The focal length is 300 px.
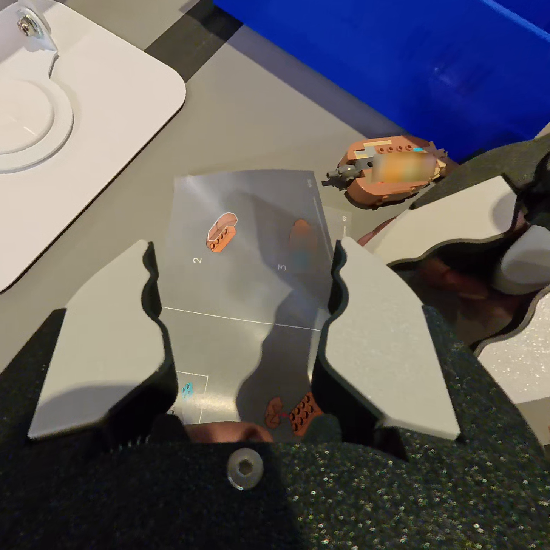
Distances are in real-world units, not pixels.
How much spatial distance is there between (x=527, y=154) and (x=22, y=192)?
0.29 m

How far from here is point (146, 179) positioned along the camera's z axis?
21.0 centimetres

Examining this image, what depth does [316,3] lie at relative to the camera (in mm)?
218

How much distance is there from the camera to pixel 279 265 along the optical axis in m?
0.21

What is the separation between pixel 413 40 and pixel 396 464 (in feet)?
0.83

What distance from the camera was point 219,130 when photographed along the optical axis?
0.23m

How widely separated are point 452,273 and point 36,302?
25.2 centimetres

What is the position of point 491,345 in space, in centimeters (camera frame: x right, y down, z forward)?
(8.5, 2.7, 13.2)

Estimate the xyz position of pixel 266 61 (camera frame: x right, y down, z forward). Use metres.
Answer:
(-0.009, -0.191, 0.263)

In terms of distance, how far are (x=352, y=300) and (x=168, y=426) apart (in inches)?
2.34

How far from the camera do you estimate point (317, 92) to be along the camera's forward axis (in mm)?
264

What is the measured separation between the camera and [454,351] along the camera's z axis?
0.262 feet

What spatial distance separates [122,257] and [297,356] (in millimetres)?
119

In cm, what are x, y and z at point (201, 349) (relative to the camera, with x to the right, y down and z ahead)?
(-4.3, 4.2, 17.3)

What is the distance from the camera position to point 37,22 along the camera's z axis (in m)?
0.20

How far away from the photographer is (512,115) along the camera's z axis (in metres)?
0.21

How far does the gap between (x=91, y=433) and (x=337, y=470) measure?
0.05 metres

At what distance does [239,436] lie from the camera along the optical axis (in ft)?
0.53
